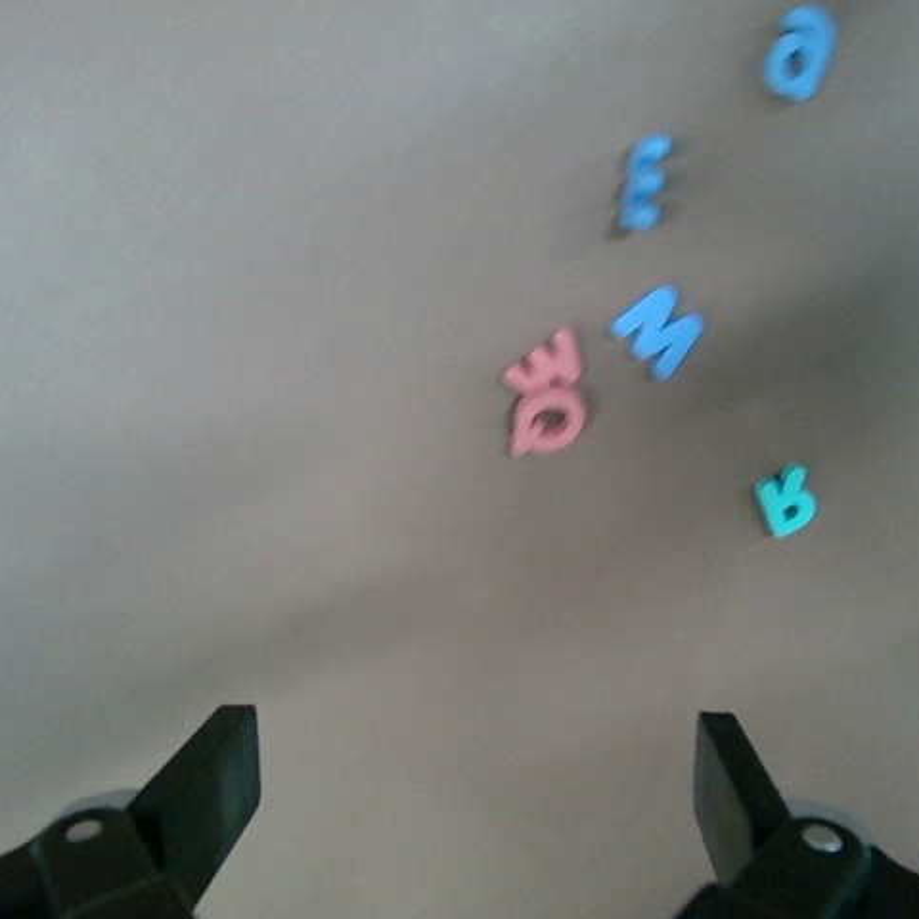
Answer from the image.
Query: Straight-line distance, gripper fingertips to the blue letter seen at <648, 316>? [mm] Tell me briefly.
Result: I'd put it at 231 mm.
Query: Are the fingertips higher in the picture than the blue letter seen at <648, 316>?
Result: No.
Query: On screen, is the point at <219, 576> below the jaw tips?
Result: No.
